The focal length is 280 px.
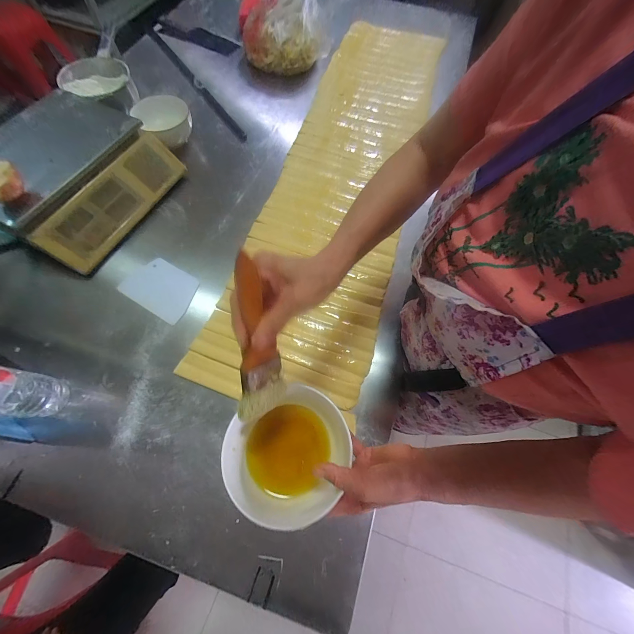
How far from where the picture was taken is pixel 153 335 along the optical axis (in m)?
0.52

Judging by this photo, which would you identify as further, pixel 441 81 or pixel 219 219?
pixel 441 81

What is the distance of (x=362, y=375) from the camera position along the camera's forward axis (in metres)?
0.50

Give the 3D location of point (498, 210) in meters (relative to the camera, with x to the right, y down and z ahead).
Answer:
(0.152, -0.089, 0.233)

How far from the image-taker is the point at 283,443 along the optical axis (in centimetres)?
37.9

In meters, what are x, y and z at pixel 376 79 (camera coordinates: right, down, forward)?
(0.187, -0.748, 0.876)

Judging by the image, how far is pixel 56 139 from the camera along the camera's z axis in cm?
58.3

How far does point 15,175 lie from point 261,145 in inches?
20.23

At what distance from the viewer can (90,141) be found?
599 mm

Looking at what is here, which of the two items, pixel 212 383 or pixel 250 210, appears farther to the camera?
pixel 250 210

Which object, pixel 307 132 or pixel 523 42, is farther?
pixel 307 132

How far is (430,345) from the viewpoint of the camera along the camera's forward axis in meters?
0.41

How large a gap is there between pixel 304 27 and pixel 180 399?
107.2cm

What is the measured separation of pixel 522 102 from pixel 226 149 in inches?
28.02

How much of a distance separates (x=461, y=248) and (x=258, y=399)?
0.25 metres

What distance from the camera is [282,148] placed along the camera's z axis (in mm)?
745

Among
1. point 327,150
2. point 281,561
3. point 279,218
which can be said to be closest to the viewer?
point 281,561

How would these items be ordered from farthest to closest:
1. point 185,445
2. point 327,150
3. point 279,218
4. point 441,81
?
point 441,81, point 327,150, point 279,218, point 185,445

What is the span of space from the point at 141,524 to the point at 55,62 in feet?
8.59

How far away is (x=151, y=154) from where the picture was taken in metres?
0.61

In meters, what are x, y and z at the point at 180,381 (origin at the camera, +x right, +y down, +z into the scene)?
(-0.243, 0.115, 0.497)

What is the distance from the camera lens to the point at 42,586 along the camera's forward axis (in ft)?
2.86

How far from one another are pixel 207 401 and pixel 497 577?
1.33 m
